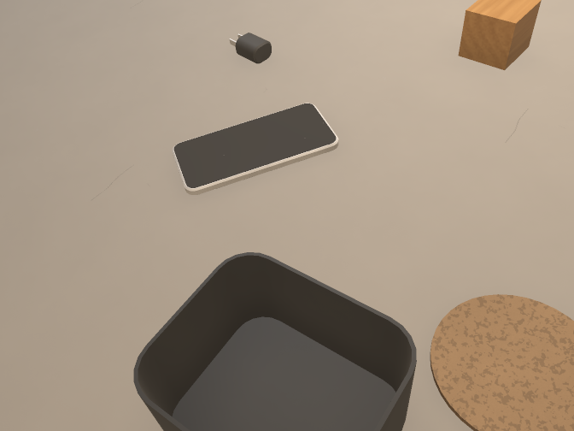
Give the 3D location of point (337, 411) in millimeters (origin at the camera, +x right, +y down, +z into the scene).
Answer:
(30, 118, 325)

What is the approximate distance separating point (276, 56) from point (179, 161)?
0.194 metres

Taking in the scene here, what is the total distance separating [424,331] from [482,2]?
13.74 inches

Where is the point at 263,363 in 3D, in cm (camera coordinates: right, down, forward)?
(-1.6, 9.7, 35.0)

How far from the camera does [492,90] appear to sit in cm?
52.3

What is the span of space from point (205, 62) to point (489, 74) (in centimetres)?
30.1

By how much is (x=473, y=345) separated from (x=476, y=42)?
1.077 feet

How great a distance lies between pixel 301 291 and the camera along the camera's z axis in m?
0.321

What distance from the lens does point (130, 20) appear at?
0.695 metres

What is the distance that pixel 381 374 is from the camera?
1.091 ft

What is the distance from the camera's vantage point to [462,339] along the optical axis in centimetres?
34.9

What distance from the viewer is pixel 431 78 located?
1.788 feet

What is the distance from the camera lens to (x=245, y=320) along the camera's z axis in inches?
14.56

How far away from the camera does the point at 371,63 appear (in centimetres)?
57.2

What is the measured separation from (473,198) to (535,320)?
0.113 meters

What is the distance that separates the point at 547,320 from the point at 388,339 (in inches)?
4.88

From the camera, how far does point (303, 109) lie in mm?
518

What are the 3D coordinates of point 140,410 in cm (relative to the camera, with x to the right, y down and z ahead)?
(-9.4, 12.5, 33.8)
